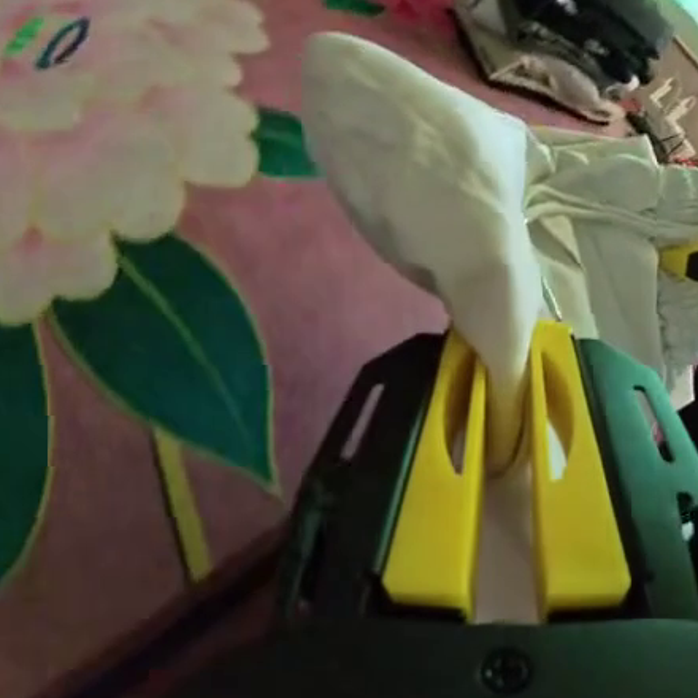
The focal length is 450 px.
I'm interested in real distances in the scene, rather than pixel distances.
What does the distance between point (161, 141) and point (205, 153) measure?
0.043 meters

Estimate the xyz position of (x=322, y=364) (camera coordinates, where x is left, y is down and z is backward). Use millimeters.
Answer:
(20, 11, -344)

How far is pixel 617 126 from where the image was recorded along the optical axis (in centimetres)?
85.5

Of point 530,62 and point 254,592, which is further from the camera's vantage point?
point 530,62

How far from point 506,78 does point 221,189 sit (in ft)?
1.882

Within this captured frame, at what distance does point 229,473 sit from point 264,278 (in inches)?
5.90

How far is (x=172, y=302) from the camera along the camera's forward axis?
322mm

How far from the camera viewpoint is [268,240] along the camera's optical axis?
1.227 feet

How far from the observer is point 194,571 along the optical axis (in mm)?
253

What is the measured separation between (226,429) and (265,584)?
10.0 centimetres

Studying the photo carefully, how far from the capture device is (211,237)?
0.356 m

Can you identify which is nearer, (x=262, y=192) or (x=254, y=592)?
(x=254, y=592)

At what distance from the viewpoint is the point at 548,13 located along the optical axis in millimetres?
563

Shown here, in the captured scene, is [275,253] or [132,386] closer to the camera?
[132,386]

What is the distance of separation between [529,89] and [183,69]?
25.02 inches

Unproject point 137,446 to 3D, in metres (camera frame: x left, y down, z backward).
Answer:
(0.136, 0.059, -0.274)

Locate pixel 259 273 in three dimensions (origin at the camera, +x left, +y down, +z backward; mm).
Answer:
(72, -58, -358)

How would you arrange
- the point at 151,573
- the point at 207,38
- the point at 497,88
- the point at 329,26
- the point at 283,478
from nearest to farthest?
the point at 151,573 < the point at 283,478 < the point at 207,38 < the point at 329,26 < the point at 497,88

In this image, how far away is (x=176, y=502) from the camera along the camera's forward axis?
10.55 inches

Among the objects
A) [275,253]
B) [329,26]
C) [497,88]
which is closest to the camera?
[275,253]

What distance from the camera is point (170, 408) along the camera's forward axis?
0.292 m

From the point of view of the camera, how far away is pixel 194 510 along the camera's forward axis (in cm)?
27.0

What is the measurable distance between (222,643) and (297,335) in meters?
0.215
